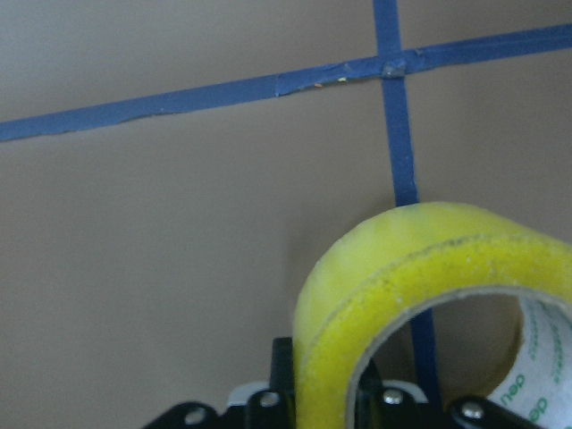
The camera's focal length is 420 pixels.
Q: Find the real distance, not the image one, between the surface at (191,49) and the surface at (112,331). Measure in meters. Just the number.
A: 0.135
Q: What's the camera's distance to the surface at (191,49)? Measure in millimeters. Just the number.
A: 182
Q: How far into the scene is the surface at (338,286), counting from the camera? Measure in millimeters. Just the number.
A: 142
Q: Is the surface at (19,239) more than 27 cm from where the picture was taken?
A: nope
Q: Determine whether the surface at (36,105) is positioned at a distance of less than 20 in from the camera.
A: yep
